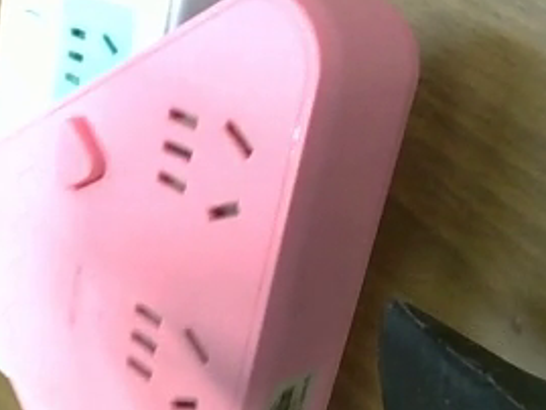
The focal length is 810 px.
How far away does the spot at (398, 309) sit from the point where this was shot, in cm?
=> I'd estimate 14.1cm.
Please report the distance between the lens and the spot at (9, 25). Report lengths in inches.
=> Depth: 9.3in.
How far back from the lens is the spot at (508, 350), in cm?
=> It's about 17.3cm away.
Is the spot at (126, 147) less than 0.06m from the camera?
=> no
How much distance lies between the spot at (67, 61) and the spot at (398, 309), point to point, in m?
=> It's about 0.124m.
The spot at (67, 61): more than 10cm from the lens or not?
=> yes
